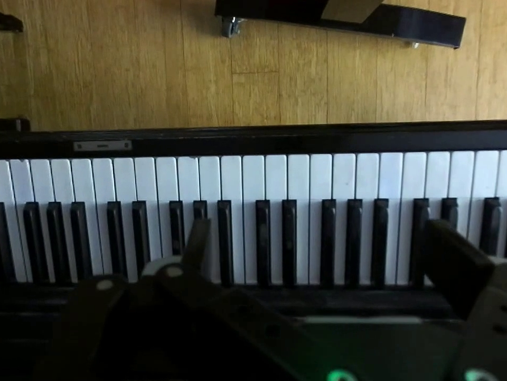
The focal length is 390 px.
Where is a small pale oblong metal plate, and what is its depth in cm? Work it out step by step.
Pixel: (102, 145)
Edge pixels: (73, 146), (131, 145)
Span in the image = sqrt((131 - 73)^2 + (146 - 145)^2) = 58 px
Actual span: about 6.8 cm
Distance = focal length * actual span / span in the image = 390 * 6.8 / 58 = 45.7 cm
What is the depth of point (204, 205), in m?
0.421
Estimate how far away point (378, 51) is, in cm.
107.1
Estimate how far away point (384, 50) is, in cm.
107.0
